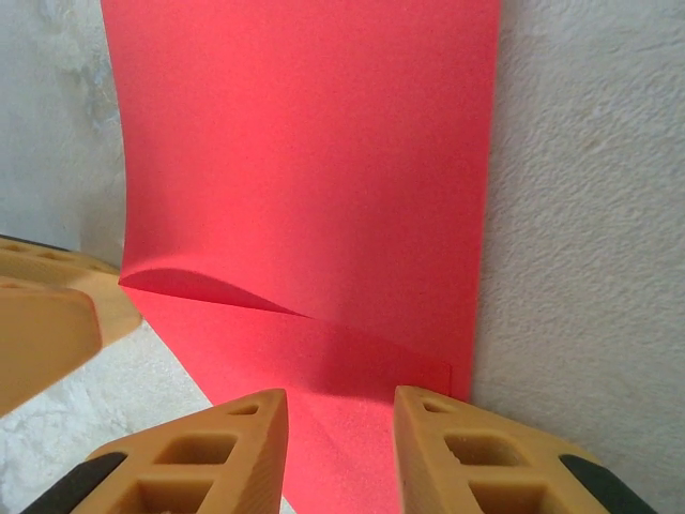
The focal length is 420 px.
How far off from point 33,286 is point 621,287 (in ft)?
0.377

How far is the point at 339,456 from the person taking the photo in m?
0.107

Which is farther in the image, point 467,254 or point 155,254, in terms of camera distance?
point 155,254

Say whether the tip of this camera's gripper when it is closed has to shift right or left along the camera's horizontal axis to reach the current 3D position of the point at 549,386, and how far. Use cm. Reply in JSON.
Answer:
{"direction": "right", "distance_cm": 3.7}

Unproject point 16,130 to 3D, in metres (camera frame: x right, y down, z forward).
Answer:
(-0.111, -0.043, 0.144)

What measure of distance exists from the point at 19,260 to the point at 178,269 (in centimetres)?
4.8

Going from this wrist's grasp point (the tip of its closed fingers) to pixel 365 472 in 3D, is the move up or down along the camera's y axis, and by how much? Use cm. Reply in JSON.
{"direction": "down", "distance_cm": 2.1}

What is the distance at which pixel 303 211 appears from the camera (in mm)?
90

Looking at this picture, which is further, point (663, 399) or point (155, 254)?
point (155, 254)

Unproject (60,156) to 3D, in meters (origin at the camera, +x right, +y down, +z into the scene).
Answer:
(-0.090, -0.031, 0.135)

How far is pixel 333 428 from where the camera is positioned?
0.105 meters

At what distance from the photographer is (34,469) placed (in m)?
0.251

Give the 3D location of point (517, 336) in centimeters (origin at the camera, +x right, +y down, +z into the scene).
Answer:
(3.2, 1.5, 7.5)

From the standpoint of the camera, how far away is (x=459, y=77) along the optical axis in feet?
0.221

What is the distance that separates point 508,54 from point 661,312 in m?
0.045

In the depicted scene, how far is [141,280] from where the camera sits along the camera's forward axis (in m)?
0.125

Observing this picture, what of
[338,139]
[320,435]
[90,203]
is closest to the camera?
[338,139]

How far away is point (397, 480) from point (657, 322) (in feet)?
0.214

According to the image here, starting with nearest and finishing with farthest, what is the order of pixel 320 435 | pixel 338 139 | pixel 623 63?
pixel 623 63, pixel 338 139, pixel 320 435

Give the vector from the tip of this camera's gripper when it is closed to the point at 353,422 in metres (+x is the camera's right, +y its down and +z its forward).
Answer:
(0.003, 0.006, 0.007)

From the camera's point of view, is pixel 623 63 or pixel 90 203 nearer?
pixel 623 63

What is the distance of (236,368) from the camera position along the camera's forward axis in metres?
0.117

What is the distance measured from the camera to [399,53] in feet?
0.231

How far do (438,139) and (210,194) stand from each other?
5.7cm

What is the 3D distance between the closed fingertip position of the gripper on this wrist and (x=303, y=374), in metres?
0.015

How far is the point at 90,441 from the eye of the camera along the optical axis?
0.193m

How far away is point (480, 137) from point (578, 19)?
0.78 inches
